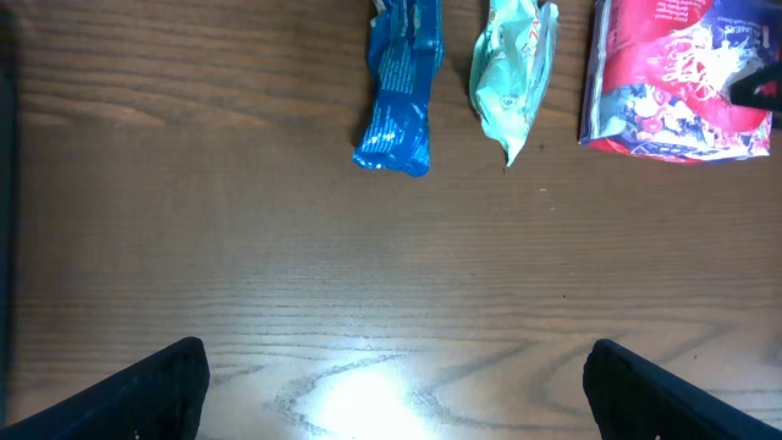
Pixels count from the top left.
[INFO] EE-frame delta to the blue packet @ (406, 50): Right 0.008 meters / up 0.057 meters / forward 0.227 meters.
[INFO] EE-frame delta to the mint-green packet @ (517, 40): Right 0.087 meters / up 0.064 meters / forward 0.235 meters.
